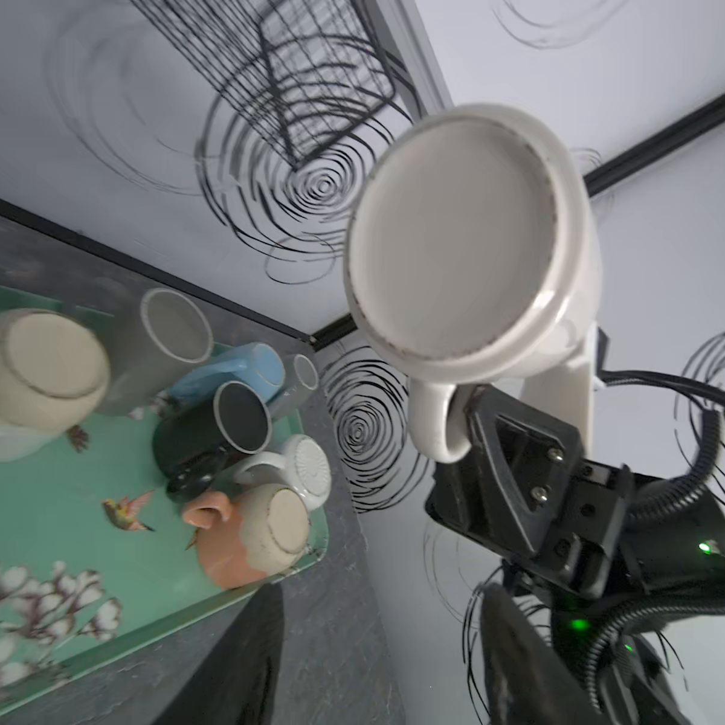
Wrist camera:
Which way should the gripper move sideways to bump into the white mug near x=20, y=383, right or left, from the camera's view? left
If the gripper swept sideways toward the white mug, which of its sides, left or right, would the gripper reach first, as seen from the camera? right
